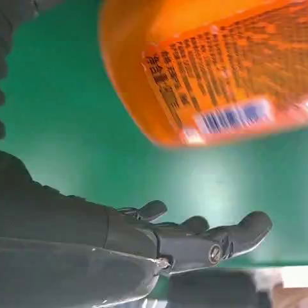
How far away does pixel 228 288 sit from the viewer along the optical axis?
2.552 feet

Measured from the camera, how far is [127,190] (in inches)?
14.54

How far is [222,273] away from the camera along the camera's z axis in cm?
80.5

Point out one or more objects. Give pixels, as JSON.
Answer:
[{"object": "bottle", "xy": [257, 64]}]

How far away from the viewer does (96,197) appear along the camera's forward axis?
0.41 m
